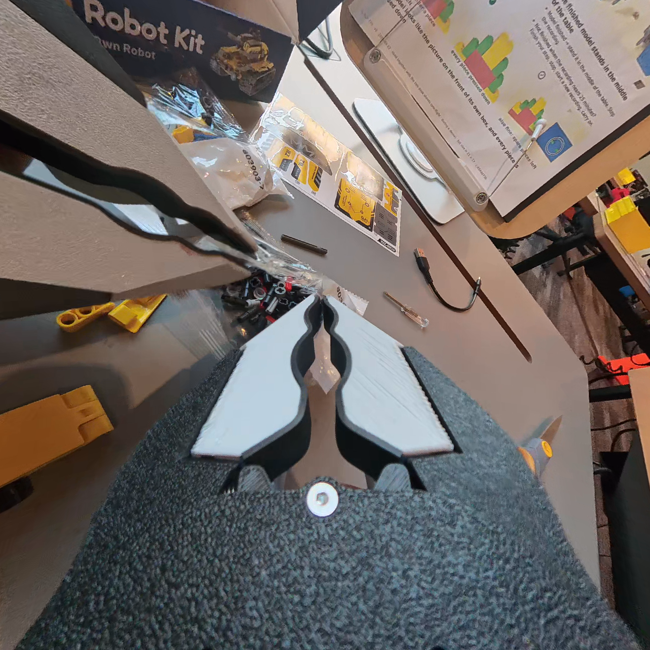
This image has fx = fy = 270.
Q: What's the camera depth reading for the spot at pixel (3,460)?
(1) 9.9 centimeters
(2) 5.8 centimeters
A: 1
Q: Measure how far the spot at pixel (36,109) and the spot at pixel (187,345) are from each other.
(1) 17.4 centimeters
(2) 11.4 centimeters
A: 2
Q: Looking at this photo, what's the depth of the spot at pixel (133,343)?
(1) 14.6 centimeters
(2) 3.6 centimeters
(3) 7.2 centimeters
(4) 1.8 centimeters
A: 1
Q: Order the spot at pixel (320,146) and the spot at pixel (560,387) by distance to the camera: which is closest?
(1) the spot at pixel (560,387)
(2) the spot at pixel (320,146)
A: 2
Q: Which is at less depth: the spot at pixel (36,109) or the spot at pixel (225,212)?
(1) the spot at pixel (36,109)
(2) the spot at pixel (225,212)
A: 1
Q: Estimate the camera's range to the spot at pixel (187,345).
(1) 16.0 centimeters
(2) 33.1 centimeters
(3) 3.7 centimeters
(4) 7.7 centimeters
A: 1
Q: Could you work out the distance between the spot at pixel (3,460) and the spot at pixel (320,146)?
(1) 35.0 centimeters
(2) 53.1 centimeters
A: 1
